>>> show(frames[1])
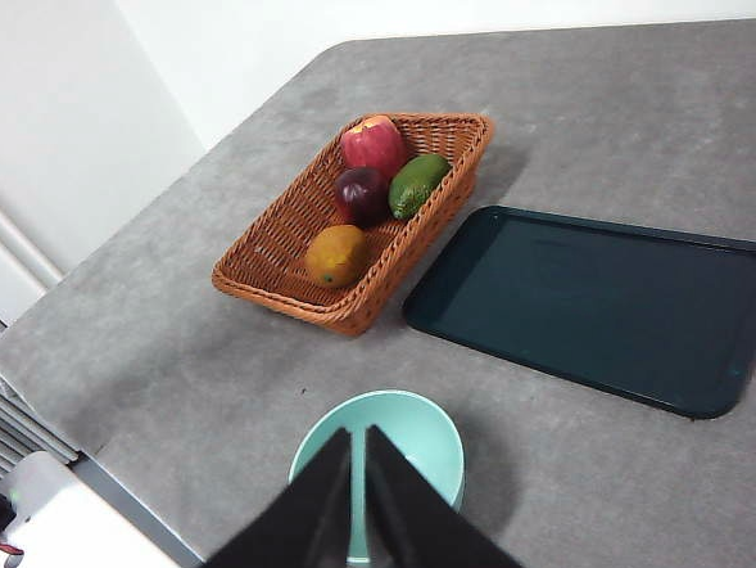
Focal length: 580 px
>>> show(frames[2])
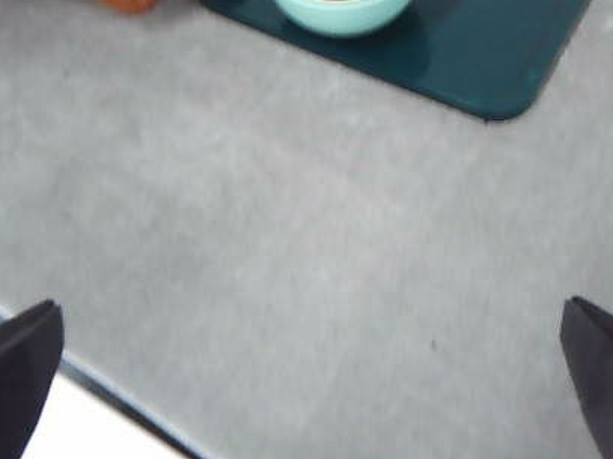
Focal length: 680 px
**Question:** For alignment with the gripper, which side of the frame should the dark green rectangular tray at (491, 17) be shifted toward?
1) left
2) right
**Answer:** 1)

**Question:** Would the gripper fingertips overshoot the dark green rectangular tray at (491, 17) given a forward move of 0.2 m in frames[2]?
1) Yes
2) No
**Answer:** 2)

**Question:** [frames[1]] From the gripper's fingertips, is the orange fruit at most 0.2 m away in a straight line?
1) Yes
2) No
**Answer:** 2)

